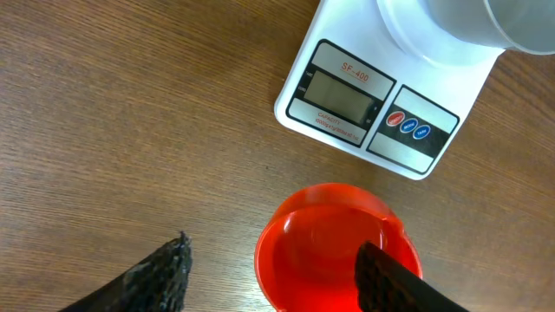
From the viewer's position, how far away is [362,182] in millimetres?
246

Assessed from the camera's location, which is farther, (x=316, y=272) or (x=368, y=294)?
(x=316, y=272)

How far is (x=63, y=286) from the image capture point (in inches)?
7.68

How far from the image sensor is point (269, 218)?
228 mm

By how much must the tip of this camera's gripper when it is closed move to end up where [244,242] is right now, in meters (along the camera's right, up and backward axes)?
(-0.026, -0.035, -0.132)

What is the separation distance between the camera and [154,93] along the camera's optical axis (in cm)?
18.1

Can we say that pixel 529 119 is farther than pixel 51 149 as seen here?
Yes

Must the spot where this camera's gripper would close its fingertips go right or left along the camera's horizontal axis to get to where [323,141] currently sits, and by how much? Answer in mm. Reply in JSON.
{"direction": "right", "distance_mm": 37}

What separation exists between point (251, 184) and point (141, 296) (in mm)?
154

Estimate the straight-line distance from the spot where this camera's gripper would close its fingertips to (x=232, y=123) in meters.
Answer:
0.124

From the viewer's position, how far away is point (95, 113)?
0.571 ft

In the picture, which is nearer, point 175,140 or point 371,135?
point 175,140

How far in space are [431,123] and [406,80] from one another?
0.150ft

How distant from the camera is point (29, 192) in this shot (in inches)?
6.87

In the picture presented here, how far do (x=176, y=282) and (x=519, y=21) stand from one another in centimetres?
25.0

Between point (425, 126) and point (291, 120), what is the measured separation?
113mm

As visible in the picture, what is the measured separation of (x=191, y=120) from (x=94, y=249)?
113 mm

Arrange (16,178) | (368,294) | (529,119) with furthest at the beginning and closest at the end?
(529,119) → (16,178) → (368,294)

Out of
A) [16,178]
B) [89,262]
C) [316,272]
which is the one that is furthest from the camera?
[89,262]

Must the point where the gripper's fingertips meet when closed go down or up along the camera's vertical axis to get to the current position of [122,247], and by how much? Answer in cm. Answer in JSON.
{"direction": "down", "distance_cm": 3.1}

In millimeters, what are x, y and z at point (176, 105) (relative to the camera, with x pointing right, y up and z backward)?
(-67, 34, -186)

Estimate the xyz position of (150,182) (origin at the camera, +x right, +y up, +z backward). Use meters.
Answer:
(-0.088, -0.018, -0.194)

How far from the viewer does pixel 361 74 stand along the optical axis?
19.6 cm

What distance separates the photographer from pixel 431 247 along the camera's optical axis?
293mm

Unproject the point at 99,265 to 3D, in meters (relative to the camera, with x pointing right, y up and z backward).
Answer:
(-0.127, -0.078, -0.199)

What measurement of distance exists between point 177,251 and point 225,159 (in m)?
0.125

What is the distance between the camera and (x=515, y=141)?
289mm
